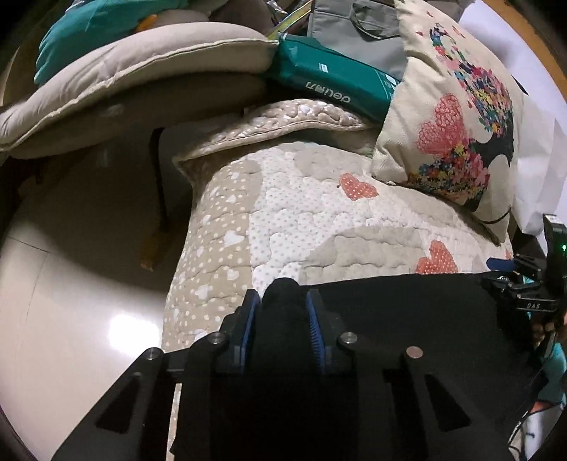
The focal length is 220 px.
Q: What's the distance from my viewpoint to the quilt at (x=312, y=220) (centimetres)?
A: 16.3 centimetres
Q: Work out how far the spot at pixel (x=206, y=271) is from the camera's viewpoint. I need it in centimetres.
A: 14.4 centimetres
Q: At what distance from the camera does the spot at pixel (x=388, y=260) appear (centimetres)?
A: 15.9 centimetres
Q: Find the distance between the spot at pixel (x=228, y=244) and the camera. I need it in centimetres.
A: 14.9 centimetres
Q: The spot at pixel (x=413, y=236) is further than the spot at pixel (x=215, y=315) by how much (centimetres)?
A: 6.1 centimetres
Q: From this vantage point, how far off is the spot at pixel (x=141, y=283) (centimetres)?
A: 41.5 centimetres
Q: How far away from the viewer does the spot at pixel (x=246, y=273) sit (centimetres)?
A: 13.6 centimetres
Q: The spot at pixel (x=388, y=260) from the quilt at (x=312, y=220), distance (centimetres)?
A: 6.9 centimetres
